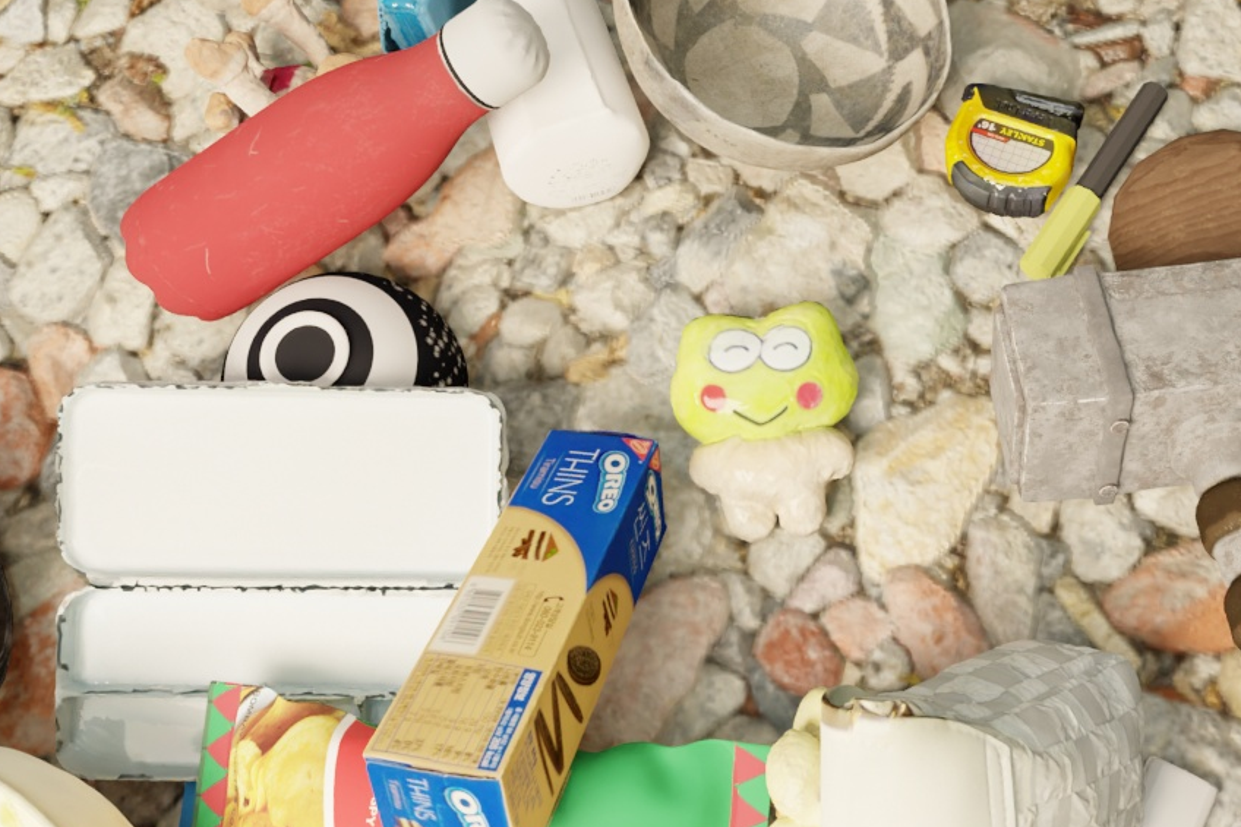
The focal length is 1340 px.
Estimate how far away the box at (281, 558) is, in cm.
61.7
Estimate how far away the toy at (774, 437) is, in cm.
64.9
